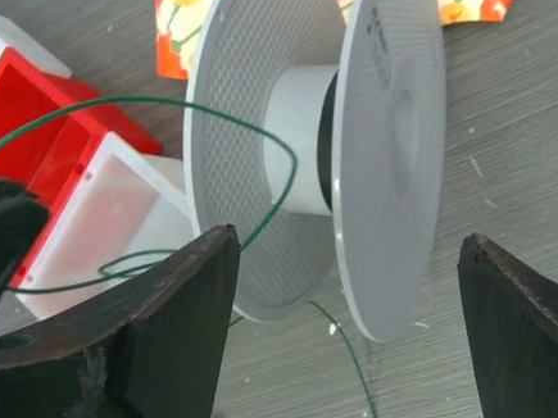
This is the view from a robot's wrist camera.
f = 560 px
- spool pixel: (391, 122)
- hub pixel: (298, 140)
- the spot at pixel (18, 163) depth value (mm): 512
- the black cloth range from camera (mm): Not visible.
